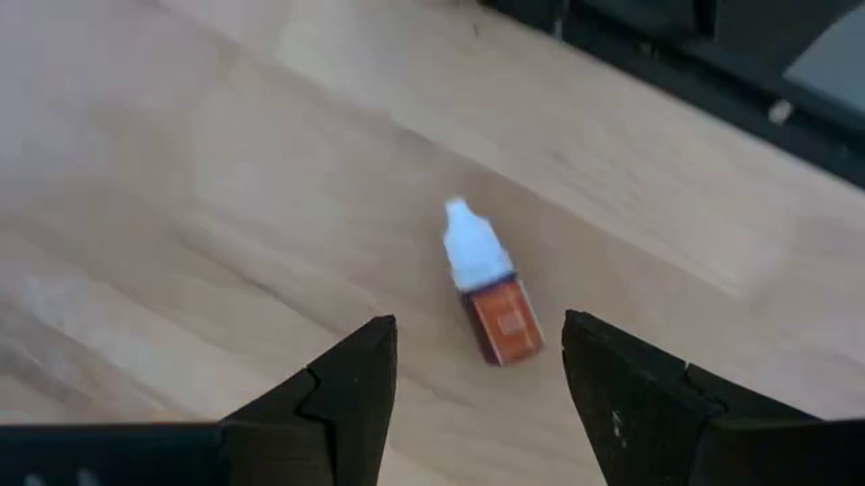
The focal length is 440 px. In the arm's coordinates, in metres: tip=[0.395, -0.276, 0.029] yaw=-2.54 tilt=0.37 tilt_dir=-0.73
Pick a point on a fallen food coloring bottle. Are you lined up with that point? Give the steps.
Fallen food coloring bottle: at (485, 286)
Where the gripper would land: (476, 315)
Error right in the picture ≈ 0.002 m
Error up in the picture ≈ 0.008 m
Picture right, in the arm's axes = (cos(yaw), sin(yaw)) = (cos(-2.54), sin(-2.54)) = (-0.824, -0.566)
Picture up, in the arm's axes = (-sin(yaw), cos(yaw)) = (0.566, -0.824)
Move = error right · picture right + error up · picture up = 0.002 · (-0.824, -0.566) + 0.008 · (0.566, -0.824) = (0.003, -0.008) m
Goal = tip + move = (0.395, -0.276) + (0.003, -0.008) = (0.398, -0.284) m
Length of the move = √(0.003² + (-0.008)²) = 0.009 m
Lined up (within 0.02 m)? 0.009 < 0.02, so yes
